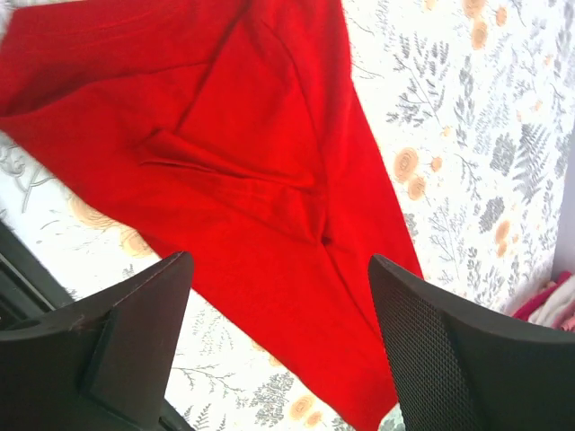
From this vantage point, how far off is the point at (70, 298)?
Roughly 10.1 inches
I want to know how far the point at (219, 336) is from the camera.
Roughly 13.4 inches
In the actual world, the point at (149, 102) is how far from the point at (49, 116)?
Roughly 2.3 inches
